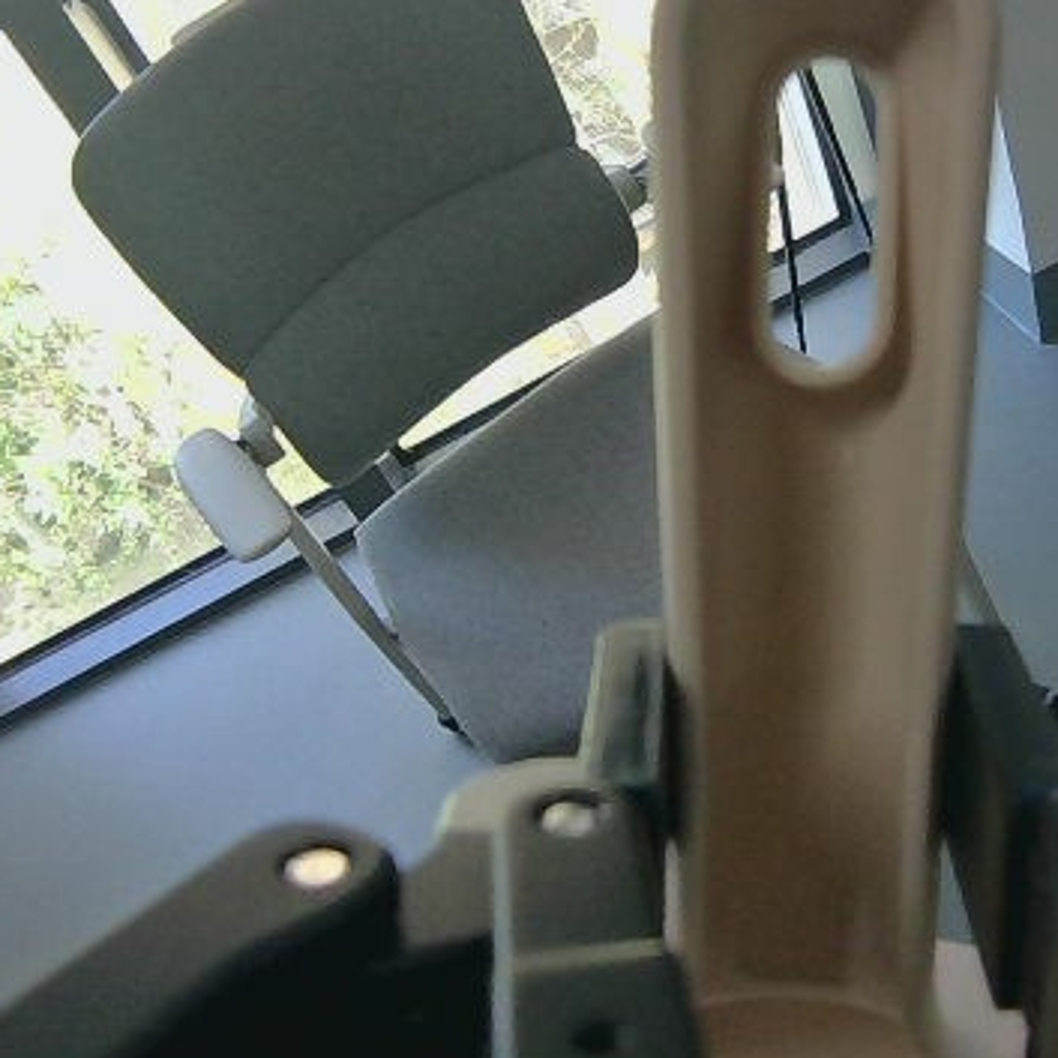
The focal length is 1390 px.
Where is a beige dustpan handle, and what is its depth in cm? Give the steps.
Position in the image: (810, 484)
Endpoints: (660, 439), (963, 439)
Size in the image = 963 - 660 = 303 px
Real size: about 2.9 cm
Distance from the camera = focal length * real size / size in the image = 1390 * 2.9 / 303 = 13.3 cm
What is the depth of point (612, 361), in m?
1.452
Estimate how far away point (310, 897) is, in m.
0.096
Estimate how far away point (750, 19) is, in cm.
12.4
